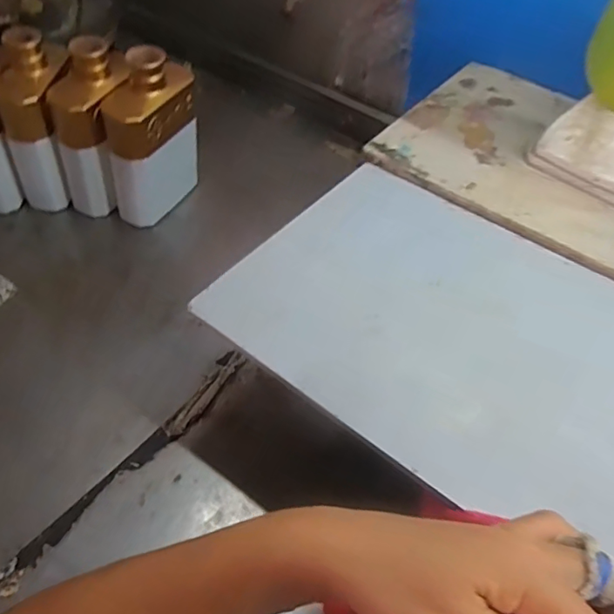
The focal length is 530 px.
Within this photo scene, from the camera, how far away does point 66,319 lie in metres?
0.51

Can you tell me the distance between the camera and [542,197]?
1.618 feet

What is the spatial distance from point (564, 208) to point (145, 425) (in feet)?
1.31

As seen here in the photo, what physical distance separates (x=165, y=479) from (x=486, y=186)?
0.37 metres

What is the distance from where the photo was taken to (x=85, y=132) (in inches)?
20.41

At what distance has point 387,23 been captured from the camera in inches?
26.35

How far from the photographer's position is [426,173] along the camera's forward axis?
19.54 inches

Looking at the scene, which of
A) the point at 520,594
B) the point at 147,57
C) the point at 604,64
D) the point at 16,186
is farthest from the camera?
the point at 16,186

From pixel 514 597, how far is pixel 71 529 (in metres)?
0.32

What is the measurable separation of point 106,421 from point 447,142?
40.0 centimetres

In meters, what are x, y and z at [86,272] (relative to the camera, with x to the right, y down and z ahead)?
(-0.246, -0.038, 0.564)

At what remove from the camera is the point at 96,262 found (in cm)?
57.3

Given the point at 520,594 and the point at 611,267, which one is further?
the point at 611,267

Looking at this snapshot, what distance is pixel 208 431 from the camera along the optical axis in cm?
45.3

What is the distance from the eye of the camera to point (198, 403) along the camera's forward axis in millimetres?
468

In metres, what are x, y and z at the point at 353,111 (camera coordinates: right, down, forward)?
(0.054, -0.251, 0.750)

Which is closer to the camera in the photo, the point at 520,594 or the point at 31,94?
the point at 520,594

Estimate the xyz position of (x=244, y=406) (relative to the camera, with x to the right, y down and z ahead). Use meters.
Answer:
(-0.059, 0.092, 0.471)

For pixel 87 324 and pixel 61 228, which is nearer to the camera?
pixel 87 324

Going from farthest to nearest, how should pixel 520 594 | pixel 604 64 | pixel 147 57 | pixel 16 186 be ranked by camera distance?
pixel 16 186 → pixel 147 57 → pixel 604 64 → pixel 520 594

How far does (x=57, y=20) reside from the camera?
0.58 m

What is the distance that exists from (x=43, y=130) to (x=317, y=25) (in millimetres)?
376

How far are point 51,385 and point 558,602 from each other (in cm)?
41.5
